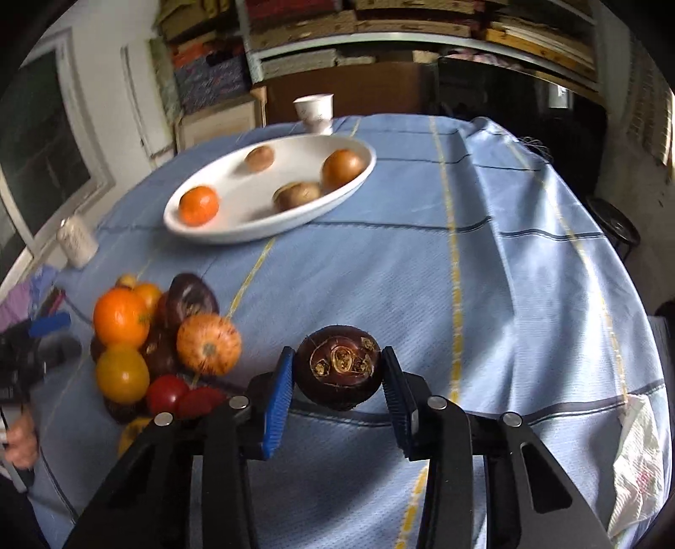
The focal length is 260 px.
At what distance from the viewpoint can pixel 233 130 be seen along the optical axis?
1155mm

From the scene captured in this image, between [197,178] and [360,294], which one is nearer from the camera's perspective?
[360,294]

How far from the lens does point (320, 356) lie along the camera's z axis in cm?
11.0

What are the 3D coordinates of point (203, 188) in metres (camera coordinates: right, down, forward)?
(-0.147, -0.108, 0.240)

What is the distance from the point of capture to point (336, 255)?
0.685 feet

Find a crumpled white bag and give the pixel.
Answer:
[636, 460]

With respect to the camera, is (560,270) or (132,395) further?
(560,270)

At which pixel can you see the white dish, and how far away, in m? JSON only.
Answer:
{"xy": [252, 228], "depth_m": 0.191}

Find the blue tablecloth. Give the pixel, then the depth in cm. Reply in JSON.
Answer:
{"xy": [484, 295], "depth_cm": 15.7}

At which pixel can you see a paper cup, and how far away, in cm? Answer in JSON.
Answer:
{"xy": [314, 112], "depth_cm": 40.6}

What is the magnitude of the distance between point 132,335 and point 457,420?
7.17 inches

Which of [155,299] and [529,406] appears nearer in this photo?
[529,406]

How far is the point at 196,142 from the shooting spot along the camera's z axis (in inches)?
47.75

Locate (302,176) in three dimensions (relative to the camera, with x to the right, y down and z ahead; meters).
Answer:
(-0.048, -0.144, 0.311)

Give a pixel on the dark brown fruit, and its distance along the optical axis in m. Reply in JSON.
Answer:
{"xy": [337, 367], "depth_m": 0.107}

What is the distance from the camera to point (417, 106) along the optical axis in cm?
97.0

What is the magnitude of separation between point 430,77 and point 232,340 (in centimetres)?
131.0

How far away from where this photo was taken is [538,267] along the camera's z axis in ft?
0.549

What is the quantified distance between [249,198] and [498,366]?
0.997 feet

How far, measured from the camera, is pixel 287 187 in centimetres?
21.8

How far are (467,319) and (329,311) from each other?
91 millimetres

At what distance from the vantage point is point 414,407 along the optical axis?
7.7 centimetres
